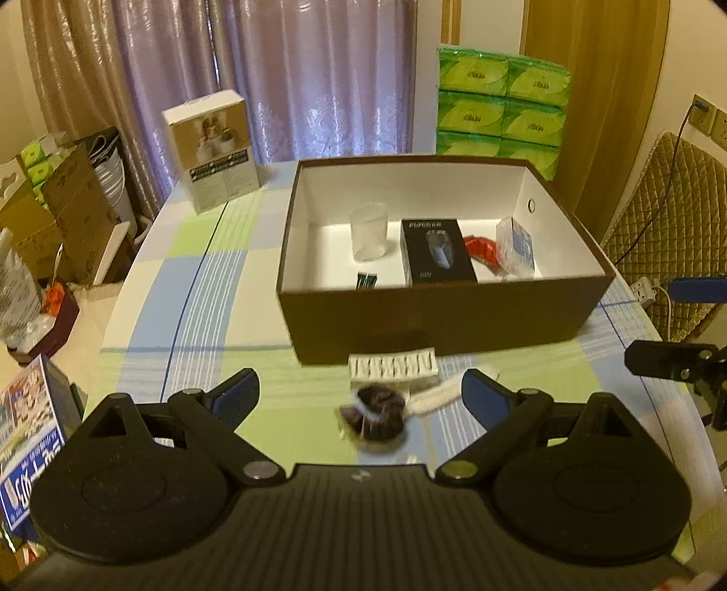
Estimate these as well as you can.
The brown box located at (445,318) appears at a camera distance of 11.6 in.
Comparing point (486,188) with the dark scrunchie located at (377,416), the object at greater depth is point (486,188).
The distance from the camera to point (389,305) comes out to 10.9 in.
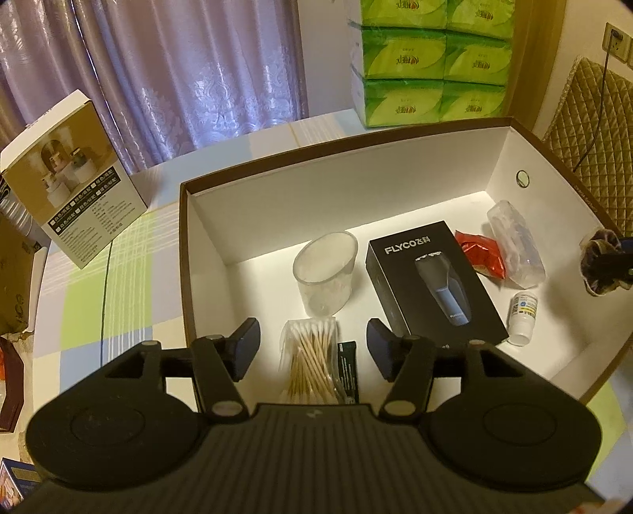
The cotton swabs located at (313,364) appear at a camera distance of 8.0 in.
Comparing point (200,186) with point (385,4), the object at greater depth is point (385,4).
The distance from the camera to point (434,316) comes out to 8.0 in.
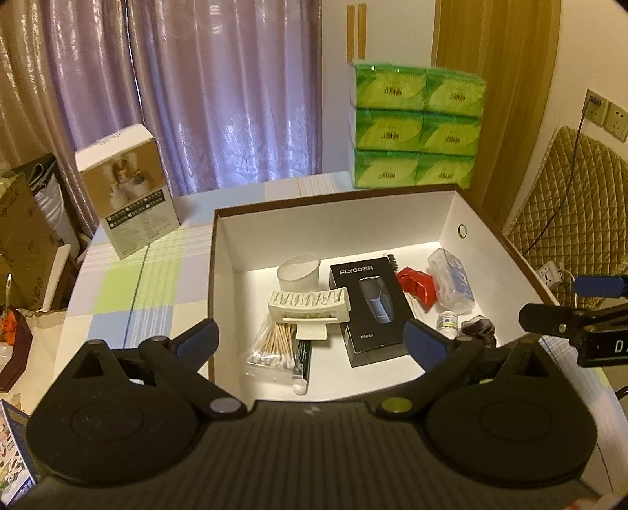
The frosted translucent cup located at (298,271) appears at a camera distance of 12.8 in.
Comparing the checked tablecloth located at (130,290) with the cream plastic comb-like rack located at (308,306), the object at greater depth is the checked tablecloth.
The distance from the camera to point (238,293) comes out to 14.8 in.
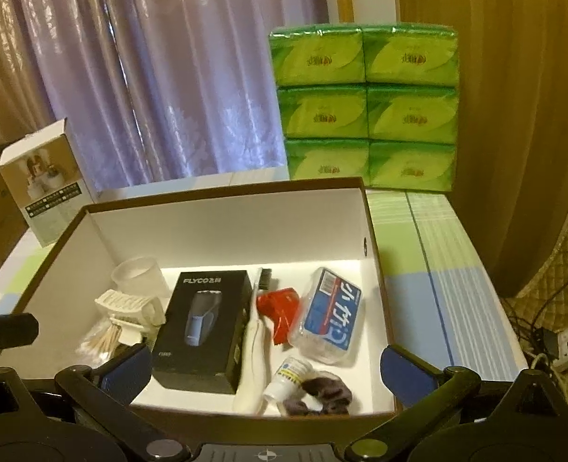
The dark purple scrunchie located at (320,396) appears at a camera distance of 10.4 in.
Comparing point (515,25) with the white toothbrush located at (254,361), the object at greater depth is point (515,25).
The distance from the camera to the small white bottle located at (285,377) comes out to 11.1 in.
